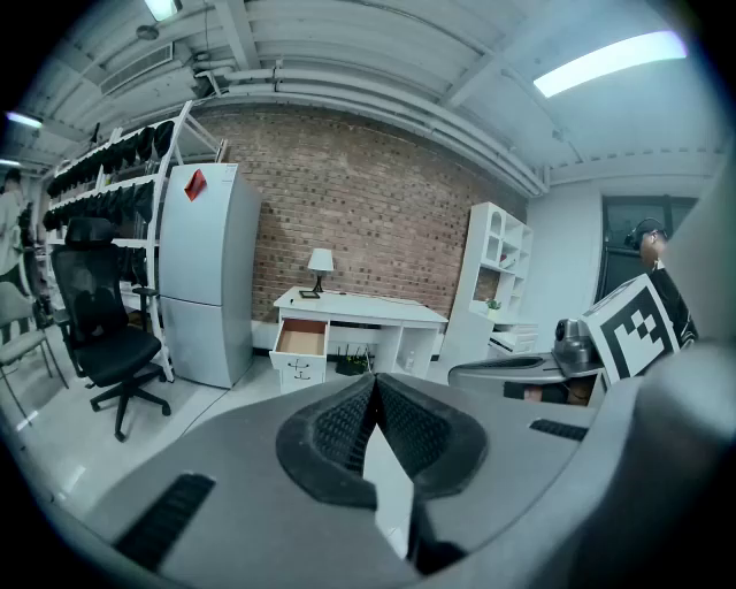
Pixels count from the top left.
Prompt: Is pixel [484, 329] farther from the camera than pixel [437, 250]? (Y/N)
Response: N

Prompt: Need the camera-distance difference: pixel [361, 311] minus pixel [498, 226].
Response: roughly -0.42 m

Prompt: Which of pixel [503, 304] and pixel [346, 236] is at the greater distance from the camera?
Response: pixel [503, 304]

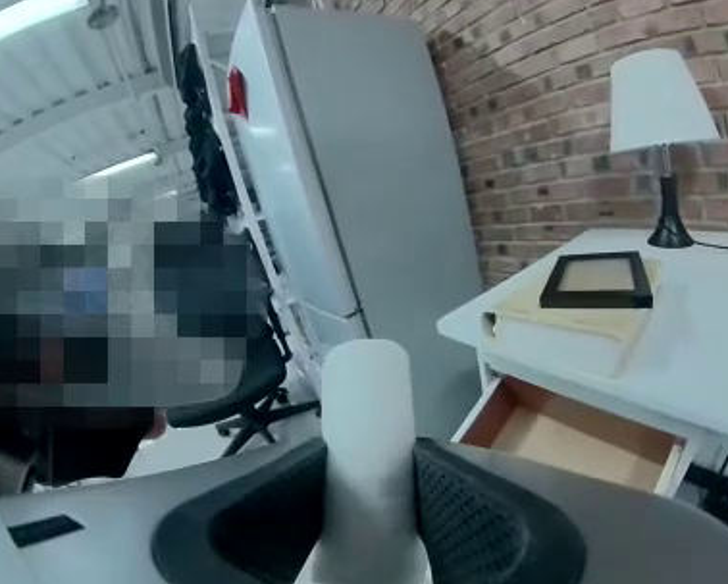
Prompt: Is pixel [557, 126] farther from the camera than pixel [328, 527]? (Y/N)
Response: Y

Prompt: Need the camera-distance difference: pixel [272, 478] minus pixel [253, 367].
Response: roughly -1.11 m

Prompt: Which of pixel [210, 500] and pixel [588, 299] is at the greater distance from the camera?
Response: pixel [588, 299]

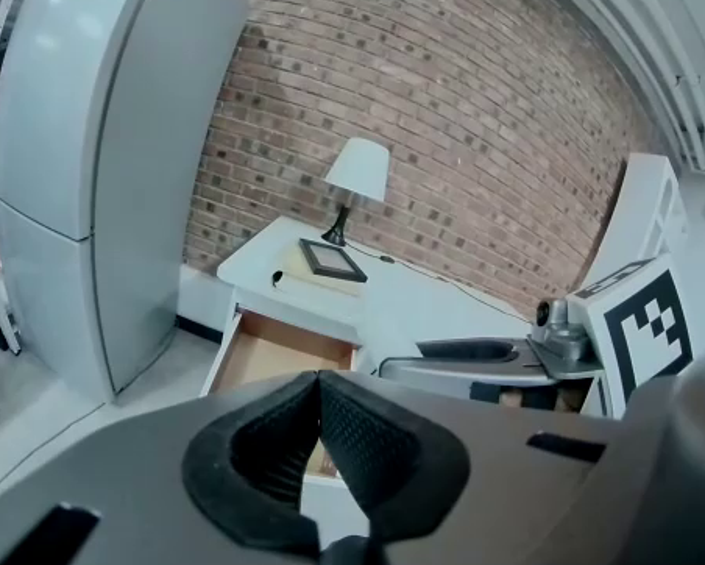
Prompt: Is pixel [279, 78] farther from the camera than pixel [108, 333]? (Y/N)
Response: Y

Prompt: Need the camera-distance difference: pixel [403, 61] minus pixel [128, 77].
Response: roughly 0.46 m

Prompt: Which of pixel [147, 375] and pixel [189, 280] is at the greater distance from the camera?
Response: pixel [189, 280]

